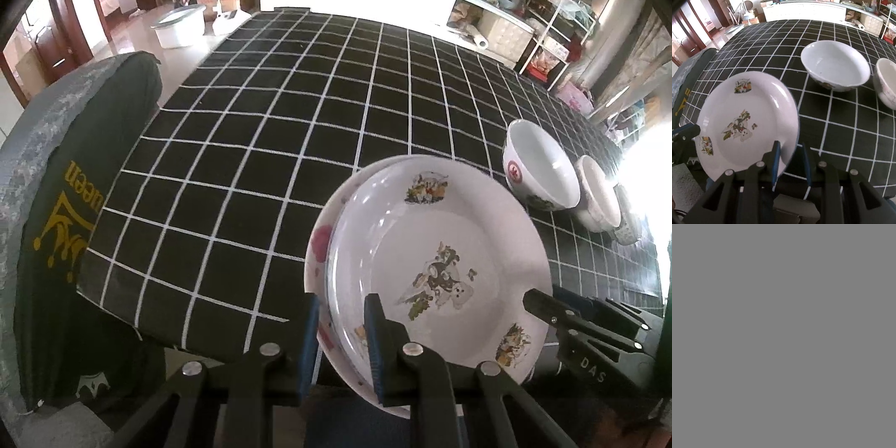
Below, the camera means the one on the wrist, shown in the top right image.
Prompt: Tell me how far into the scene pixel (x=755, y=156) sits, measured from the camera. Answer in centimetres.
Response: That's 12.3 centimetres.

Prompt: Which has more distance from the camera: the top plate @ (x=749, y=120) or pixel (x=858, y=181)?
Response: The top plate @ (x=749, y=120) is the farther one.

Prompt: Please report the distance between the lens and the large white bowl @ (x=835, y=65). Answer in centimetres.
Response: I'd say 15.9 centimetres.

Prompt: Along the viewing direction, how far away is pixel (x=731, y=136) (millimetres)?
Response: 142 millimetres or so.

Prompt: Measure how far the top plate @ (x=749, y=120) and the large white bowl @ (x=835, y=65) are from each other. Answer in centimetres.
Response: 17.1 centimetres

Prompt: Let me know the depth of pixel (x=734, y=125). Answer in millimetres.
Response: About 146 millimetres.

